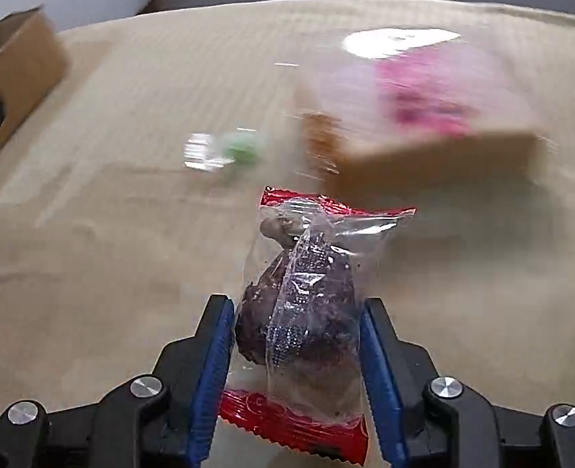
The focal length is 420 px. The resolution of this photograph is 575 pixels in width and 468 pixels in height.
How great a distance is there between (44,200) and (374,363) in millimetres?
207

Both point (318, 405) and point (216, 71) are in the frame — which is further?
point (216, 71)

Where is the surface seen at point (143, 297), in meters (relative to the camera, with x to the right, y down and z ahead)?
(-0.060, 0.027, 0.165)

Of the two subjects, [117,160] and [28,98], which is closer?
[117,160]

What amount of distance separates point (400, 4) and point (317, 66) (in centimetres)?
15.0

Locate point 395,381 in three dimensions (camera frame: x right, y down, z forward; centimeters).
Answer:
(2.2, 3.1, 8.0)

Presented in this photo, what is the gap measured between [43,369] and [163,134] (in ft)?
0.463

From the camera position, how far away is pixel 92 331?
159mm

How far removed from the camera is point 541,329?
0.127m

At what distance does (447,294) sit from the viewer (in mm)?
144

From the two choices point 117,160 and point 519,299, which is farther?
point 117,160

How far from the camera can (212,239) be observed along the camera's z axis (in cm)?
17.7

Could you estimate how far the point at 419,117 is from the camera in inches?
6.10

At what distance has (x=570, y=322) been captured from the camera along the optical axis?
0.412ft

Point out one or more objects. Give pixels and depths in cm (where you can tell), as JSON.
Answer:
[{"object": "pink packet", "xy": [416, 112], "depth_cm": 15.6}, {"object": "small green candy", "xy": [240, 145], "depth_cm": 20.4}, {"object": "clear packet", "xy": [308, 308]}]

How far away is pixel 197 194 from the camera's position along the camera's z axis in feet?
0.635

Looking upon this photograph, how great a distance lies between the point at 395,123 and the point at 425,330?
79mm

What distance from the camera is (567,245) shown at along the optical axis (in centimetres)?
14.3
